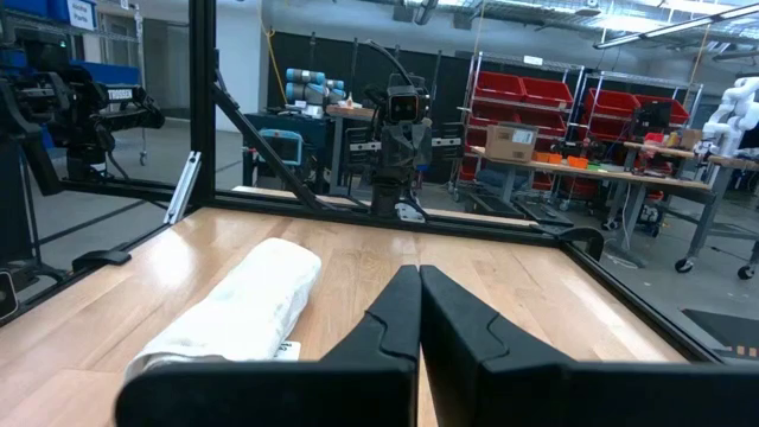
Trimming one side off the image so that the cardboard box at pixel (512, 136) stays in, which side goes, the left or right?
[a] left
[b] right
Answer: a
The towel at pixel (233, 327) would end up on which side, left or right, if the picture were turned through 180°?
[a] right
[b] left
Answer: a
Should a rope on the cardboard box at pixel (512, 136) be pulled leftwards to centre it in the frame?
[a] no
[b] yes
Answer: b
